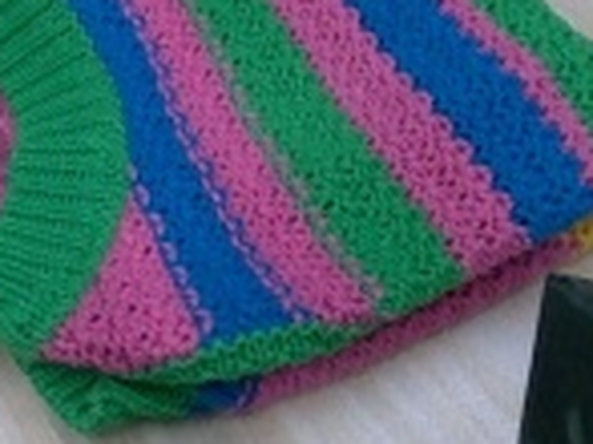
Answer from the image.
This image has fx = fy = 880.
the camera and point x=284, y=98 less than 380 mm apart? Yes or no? yes
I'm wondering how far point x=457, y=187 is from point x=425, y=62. about 28 mm
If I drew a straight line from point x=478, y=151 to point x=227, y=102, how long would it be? about 48 mm
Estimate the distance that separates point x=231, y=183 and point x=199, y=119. about 17 mm
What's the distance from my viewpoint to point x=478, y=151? about 164 mm
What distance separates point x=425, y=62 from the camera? about 174 mm
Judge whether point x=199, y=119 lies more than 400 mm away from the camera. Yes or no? no
